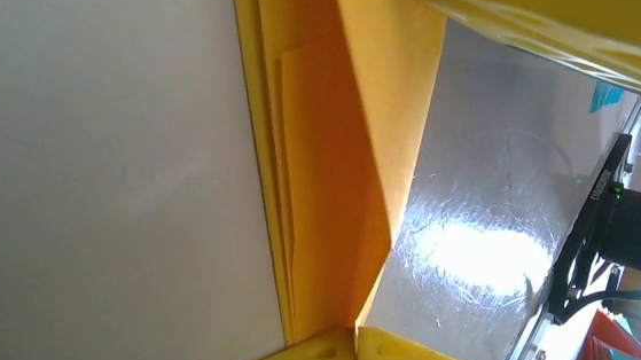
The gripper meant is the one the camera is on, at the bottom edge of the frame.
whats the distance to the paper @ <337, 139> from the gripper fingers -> 4.9 centimeters
